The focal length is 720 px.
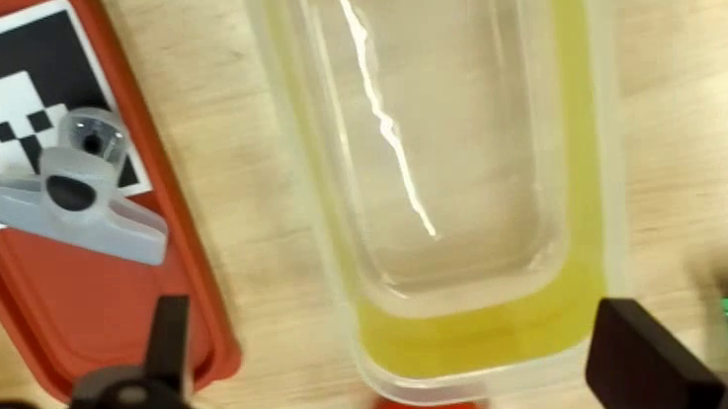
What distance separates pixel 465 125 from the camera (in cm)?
33.6

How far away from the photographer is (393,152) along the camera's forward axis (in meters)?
0.340

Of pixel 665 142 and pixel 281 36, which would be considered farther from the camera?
pixel 665 142

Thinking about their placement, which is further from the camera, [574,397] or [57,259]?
[574,397]

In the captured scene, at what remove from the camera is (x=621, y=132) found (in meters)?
0.344

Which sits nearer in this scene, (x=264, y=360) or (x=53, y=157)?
(x=53, y=157)

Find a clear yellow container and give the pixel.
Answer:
[478,337]

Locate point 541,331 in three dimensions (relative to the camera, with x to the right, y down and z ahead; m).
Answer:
(0.082, 0.060, 0.350)

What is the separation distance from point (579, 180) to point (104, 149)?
218 millimetres

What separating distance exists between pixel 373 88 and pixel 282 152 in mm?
52

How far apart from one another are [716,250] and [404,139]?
0.161 meters

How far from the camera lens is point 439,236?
0.359 meters

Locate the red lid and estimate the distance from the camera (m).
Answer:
(89, 313), 0.373 m

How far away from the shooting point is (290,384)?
1.313 feet

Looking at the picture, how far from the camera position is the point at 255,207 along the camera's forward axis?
0.352 metres

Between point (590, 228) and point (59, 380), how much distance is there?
29.2cm

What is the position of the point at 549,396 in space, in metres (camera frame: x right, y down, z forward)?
(0.100, 0.106, 0.407)

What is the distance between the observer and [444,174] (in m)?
0.346

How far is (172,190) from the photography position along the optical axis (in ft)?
1.115
